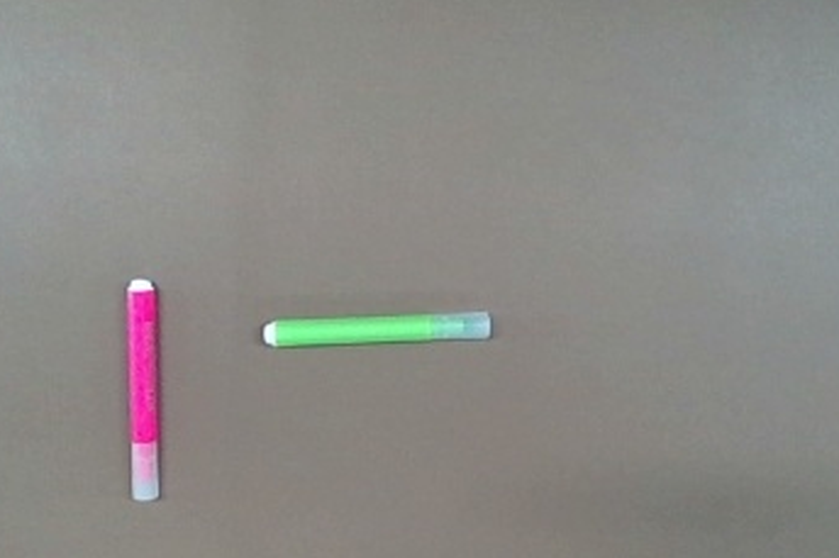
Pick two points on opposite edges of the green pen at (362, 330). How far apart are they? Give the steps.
Actual size ~ 13.3 cm
Edges: (264, 334), (488, 325)
Size in the image = sqrt((488 - 264)**2 + (334 - 325)**2) = 224 px
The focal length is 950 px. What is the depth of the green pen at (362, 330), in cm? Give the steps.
Distance = focal length * actual size / size in the image = 950 * 13.3 / 224 = 56.4 cm
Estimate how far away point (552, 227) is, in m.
0.555
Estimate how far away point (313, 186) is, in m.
0.555
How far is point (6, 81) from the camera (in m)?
0.550
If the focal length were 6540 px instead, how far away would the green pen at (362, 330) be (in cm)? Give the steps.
Distance = focal length * actual size / size in the image = 6540 * 13.3 / 224 = 388.3 cm
